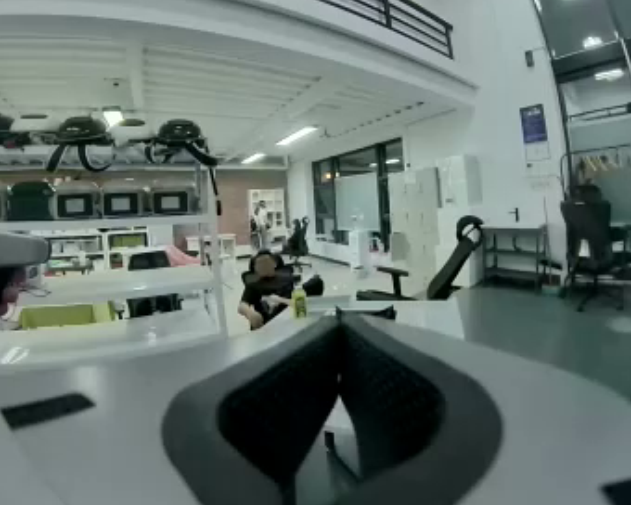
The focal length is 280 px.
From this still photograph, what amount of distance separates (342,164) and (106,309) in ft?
15.431

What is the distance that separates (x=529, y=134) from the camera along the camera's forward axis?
253.3cm

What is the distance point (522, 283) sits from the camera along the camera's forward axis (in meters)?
2.975

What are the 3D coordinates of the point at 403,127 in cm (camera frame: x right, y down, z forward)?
(144.2, -200.7, 410.7)

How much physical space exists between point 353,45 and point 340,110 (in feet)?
6.308

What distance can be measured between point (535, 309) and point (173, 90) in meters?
4.562

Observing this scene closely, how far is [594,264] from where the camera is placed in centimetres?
185.7

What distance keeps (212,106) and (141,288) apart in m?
2.846

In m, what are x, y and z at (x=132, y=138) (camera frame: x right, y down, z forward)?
(-1.131, -0.630, 1.464)

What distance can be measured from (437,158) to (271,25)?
119.19 inches

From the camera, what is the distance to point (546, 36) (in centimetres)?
207.5

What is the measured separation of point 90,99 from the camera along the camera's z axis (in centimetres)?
258.5

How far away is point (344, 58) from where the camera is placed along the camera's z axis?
1939mm

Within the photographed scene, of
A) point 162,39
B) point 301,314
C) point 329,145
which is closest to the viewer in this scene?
point 301,314

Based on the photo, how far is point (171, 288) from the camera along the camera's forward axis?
1688 millimetres

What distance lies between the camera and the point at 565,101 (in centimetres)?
217.3

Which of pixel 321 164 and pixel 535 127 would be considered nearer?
pixel 535 127

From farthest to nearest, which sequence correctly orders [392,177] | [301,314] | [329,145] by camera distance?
1. [329,145]
2. [392,177]
3. [301,314]

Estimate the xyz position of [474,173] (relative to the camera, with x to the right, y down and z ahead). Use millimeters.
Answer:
(2029, -934, 3148)

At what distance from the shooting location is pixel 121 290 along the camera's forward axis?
156.5cm

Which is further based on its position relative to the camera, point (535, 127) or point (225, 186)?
point (225, 186)

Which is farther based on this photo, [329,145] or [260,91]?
[329,145]

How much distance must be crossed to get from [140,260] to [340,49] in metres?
2.404
